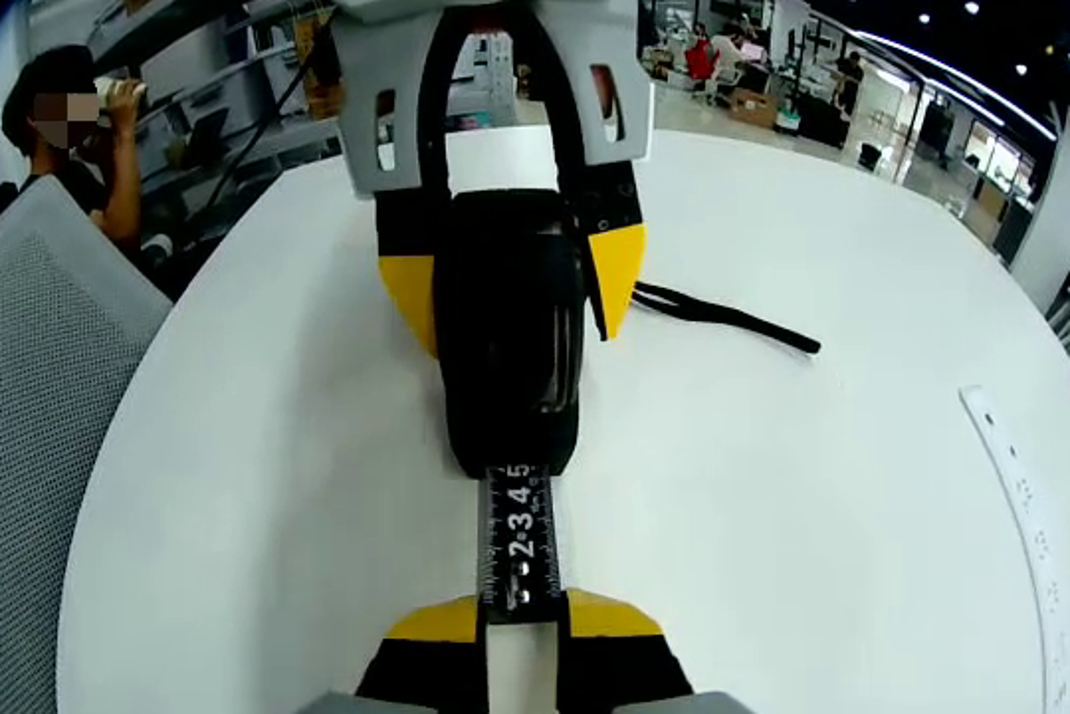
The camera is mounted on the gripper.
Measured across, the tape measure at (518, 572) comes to 2.4 cm.
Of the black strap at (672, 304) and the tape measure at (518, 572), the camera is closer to the tape measure.
